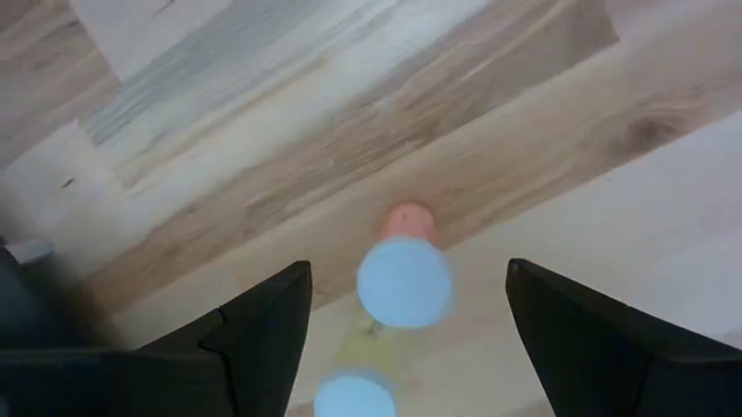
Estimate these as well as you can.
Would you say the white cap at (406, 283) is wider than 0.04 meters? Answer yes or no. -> no
